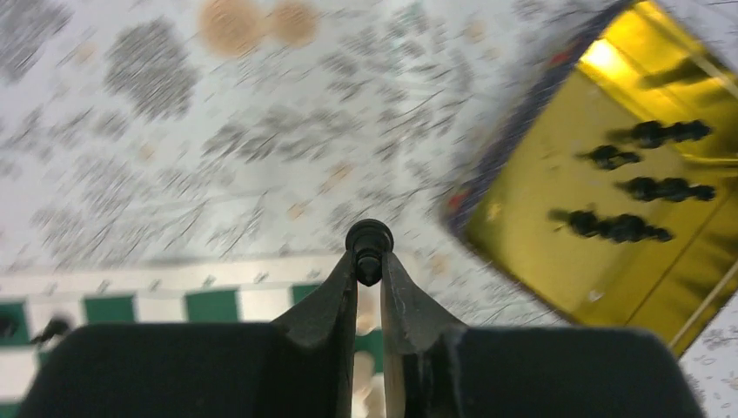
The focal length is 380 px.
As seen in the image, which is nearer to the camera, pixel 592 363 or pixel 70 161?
pixel 592 363

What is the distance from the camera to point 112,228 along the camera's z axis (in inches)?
10.14

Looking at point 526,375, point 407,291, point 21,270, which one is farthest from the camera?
point 21,270

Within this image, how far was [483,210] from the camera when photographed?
26.7 centimetres

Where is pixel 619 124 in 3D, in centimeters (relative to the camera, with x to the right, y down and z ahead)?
(17.4, -6.2, 26.3)

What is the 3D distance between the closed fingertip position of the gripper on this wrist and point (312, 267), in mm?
127

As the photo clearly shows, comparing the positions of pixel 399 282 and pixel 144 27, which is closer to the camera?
pixel 399 282

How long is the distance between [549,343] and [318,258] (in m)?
0.242

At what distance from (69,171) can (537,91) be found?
31.1 centimetres

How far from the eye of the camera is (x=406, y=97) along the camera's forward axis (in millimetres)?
256

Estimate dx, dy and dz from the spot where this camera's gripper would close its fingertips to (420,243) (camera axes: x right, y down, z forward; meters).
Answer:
(0.035, 0.003, 0.121)

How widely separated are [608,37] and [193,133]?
0.904ft

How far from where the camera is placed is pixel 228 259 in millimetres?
264

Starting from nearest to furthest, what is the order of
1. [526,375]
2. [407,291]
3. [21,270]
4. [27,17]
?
[526,375], [407,291], [27,17], [21,270]

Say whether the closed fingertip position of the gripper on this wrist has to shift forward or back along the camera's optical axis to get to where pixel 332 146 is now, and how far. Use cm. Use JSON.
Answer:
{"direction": "forward", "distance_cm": 10.9}

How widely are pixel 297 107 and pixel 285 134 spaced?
0.065 feet

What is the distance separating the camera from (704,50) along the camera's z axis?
0.212 meters

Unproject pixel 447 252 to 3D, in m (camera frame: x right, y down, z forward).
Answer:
(0.054, 0.029, 0.273)

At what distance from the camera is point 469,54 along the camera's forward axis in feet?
0.835

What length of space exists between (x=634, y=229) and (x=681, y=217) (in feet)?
0.155

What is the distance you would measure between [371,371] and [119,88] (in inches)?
10.26

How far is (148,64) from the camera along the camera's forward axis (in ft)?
0.802

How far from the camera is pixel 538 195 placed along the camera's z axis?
0.877 ft

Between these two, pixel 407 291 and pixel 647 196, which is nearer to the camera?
pixel 407 291

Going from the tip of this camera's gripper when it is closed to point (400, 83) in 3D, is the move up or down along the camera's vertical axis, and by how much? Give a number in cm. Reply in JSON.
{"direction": "up", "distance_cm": 10.6}

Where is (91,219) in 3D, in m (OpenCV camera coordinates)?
(-0.193, 0.005, 0.256)

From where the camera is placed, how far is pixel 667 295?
0.881 feet
